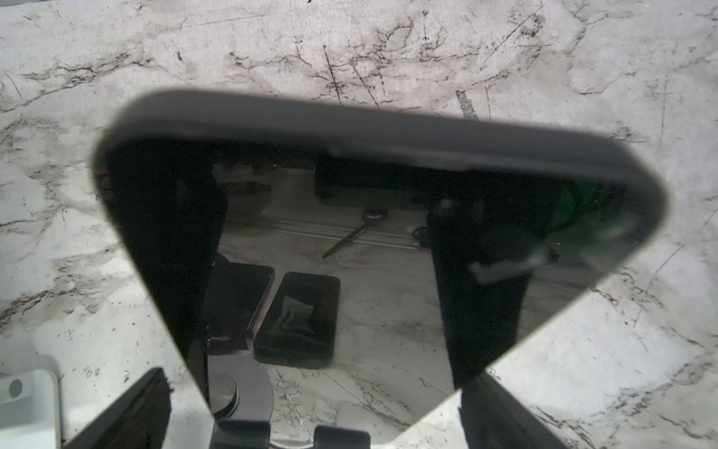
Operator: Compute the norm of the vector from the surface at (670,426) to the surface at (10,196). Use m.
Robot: Approximately 0.465 m
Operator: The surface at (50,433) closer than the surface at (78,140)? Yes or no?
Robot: Yes
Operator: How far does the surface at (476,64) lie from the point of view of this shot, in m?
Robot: Approximately 0.267 m
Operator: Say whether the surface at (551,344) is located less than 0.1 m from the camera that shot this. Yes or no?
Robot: No
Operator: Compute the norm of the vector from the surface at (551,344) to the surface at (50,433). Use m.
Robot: Approximately 0.318 m
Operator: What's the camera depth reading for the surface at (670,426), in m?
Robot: Approximately 0.237 m
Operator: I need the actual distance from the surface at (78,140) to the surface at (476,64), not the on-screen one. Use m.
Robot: Approximately 0.314 m
